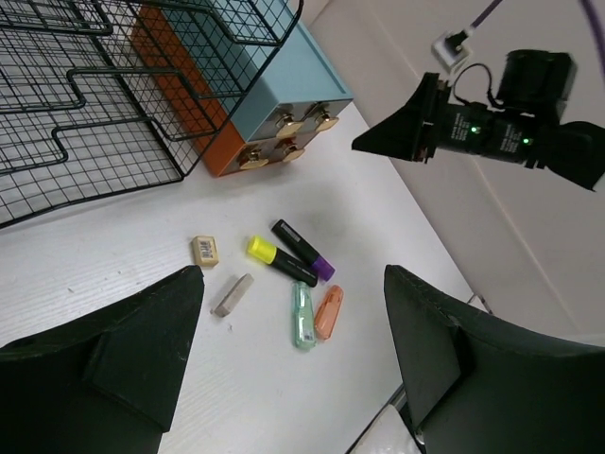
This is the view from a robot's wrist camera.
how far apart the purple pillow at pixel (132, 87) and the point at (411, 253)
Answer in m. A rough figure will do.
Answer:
Not in this picture.
